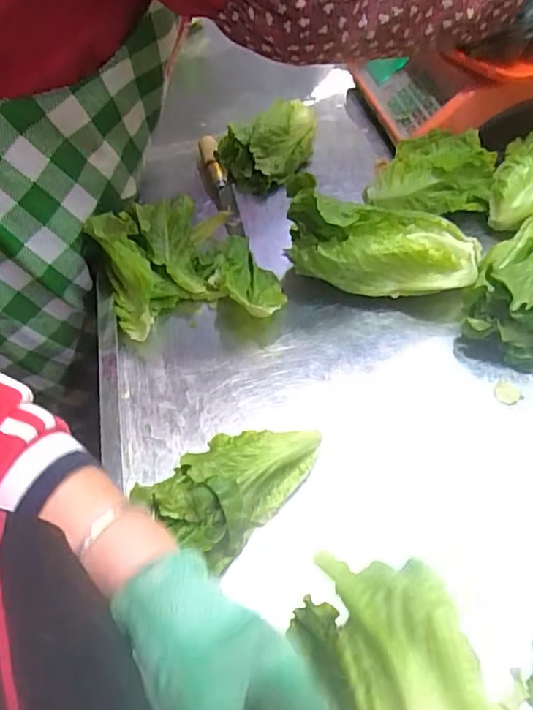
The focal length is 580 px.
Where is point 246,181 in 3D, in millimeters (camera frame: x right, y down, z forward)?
(-25, -221, 735)

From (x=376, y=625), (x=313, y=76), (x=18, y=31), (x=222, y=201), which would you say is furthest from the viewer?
(x=313, y=76)

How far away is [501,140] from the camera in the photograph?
734mm

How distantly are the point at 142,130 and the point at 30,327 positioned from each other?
0.818 ft

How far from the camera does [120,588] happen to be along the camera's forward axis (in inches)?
11.30

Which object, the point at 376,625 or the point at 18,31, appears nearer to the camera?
the point at 376,625

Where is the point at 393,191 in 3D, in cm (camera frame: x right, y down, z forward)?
(14.4, -18.6, 65.6)

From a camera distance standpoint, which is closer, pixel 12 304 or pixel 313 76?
pixel 12 304

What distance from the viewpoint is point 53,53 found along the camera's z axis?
1.548 ft

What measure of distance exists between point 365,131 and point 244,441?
0.512 m

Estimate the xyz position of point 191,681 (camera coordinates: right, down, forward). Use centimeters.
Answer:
(-3.2, 13.9, 25.0)

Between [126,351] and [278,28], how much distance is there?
333 mm

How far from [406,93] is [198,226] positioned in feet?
1.086

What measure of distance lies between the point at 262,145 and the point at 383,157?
0.170 metres

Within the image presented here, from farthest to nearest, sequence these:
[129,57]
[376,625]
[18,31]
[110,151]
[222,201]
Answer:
[222,201] → [110,151] → [129,57] → [18,31] → [376,625]

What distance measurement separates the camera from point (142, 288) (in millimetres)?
585

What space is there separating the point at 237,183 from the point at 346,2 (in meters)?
0.344

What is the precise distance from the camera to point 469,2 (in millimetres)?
472

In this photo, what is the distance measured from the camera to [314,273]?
1.958 feet

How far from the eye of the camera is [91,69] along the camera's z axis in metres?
0.506

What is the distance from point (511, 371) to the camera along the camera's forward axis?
55.6cm

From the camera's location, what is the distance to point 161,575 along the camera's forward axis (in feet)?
0.953

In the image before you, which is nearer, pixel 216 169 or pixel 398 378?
pixel 398 378
